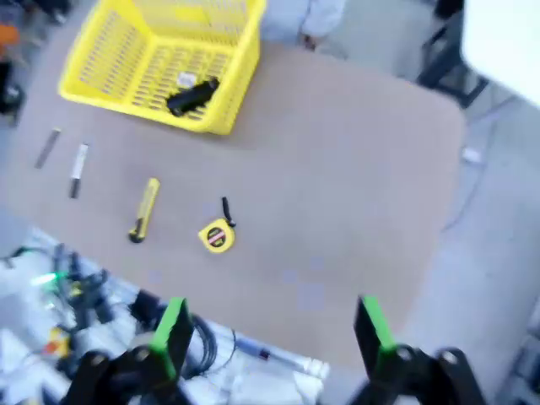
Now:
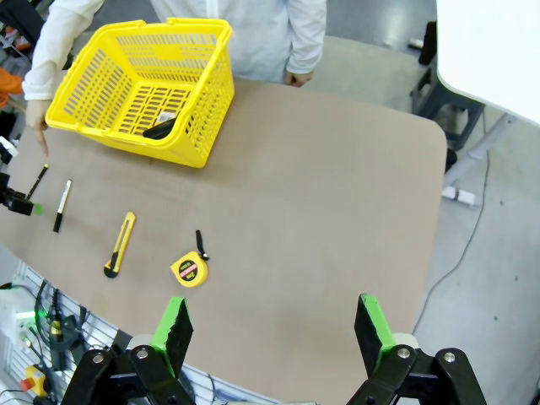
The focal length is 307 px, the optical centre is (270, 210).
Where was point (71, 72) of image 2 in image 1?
[81, 36]
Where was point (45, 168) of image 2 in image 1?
[56, 132]
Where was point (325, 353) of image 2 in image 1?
[341, 313]
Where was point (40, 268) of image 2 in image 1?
[58, 235]
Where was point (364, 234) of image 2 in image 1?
[383, 207]
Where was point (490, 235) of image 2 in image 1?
[490, 195]
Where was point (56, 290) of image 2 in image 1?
[74, 252]
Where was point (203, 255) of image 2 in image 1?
[230, 221]
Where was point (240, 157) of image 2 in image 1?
[265, 124]
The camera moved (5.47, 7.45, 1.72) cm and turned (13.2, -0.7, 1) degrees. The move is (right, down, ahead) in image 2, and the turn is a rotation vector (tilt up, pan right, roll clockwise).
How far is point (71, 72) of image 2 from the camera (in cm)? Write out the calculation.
Same point in image 1: (81, 36)
Lens distortion: too large to triangulate
Estimated depth ≈ 50.6 cm
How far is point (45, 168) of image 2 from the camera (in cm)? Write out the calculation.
Same point in image 1: (56, 132)
Lens distortion: too large to triangulate
Estimated depth ≈ 68.6 cm
